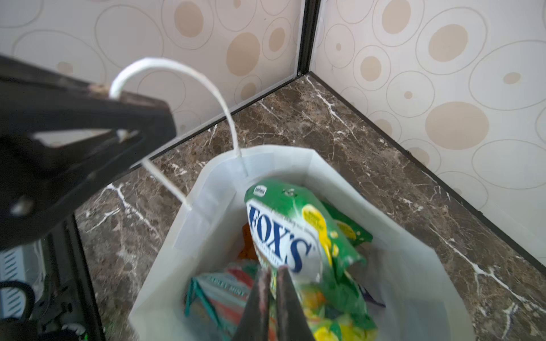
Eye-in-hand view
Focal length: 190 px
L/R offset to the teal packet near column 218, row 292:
Left 4.9 centimetres
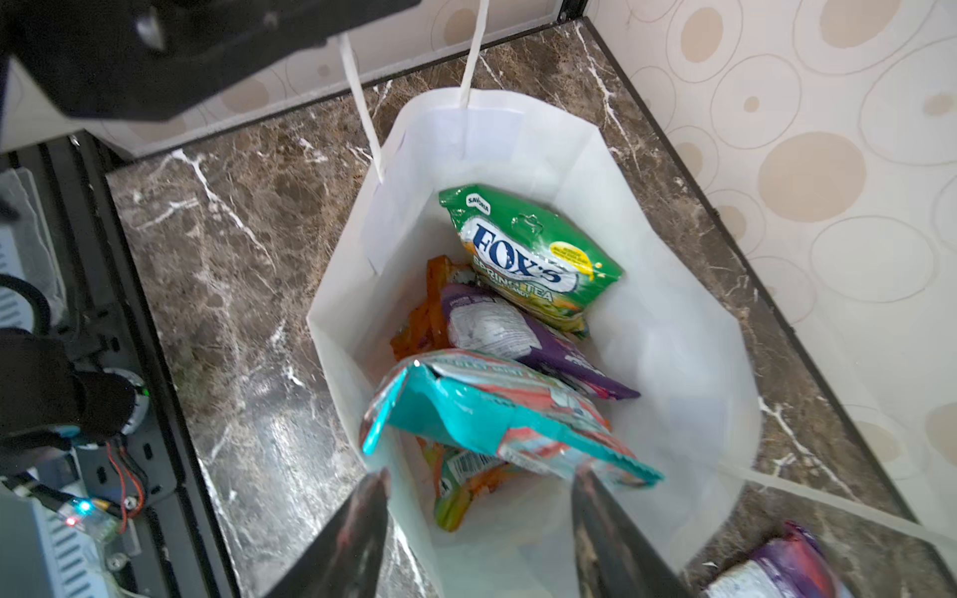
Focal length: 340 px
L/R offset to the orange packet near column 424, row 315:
Left 5.1 centimetres
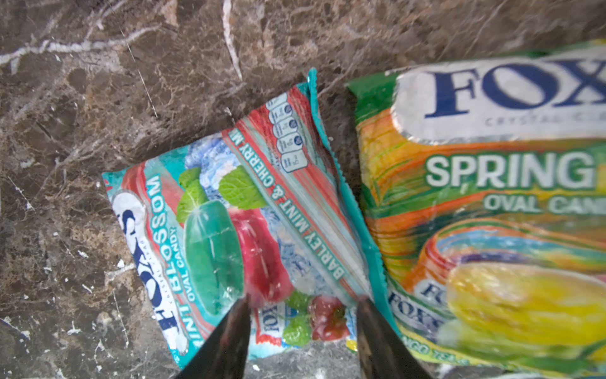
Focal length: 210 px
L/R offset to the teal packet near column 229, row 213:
Left 3.3 centimetres
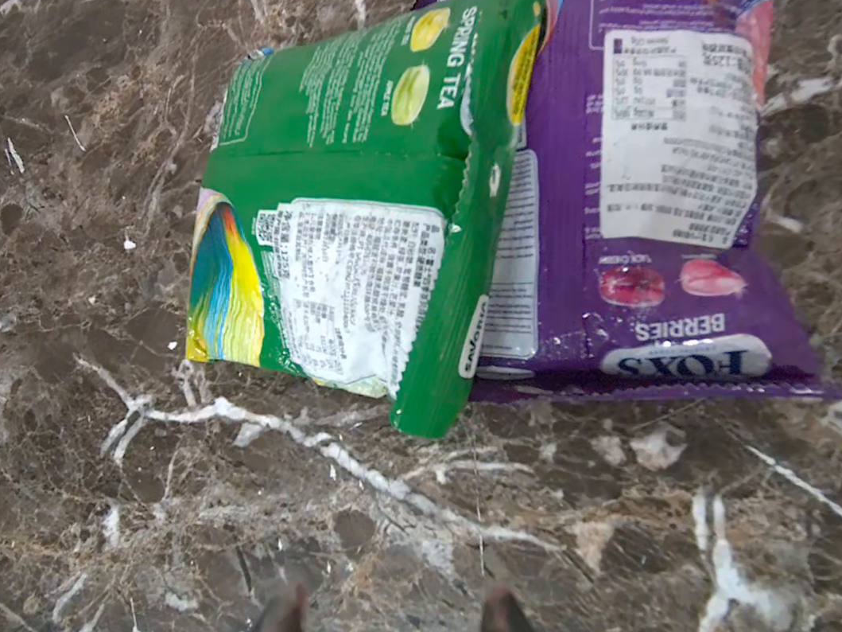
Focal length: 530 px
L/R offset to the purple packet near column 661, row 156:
Right 7.9 centimetres
